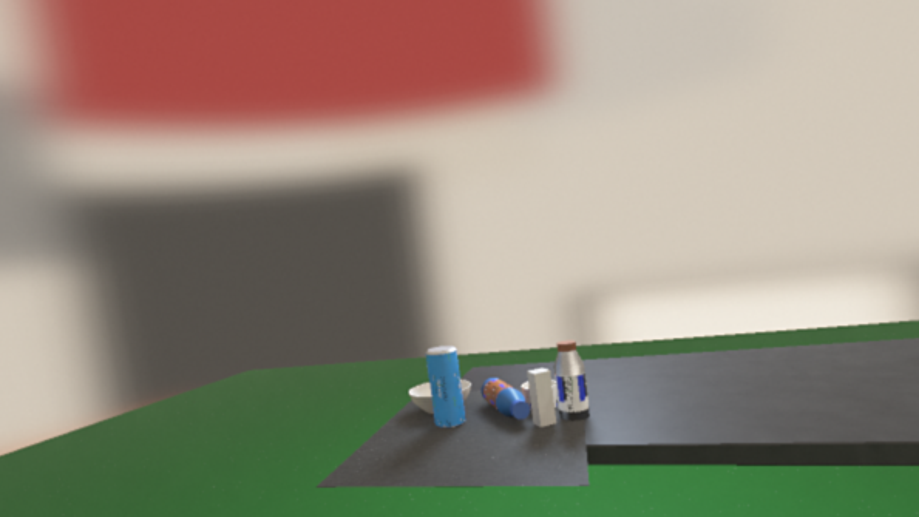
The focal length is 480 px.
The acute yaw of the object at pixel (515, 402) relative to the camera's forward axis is 14°.
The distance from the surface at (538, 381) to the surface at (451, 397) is 5.8 inches.
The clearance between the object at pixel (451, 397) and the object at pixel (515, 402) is 2.2 inches.
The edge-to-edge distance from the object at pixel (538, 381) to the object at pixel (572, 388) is 0.7 inches.
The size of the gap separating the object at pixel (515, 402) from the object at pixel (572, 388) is 1.9 inches.
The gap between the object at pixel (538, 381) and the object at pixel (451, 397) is 4.7 inches.
